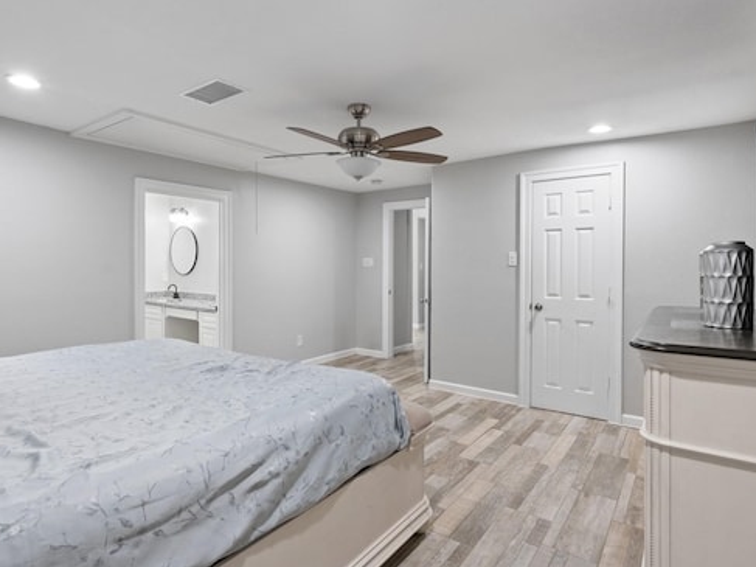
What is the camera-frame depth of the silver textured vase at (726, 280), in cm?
145.5
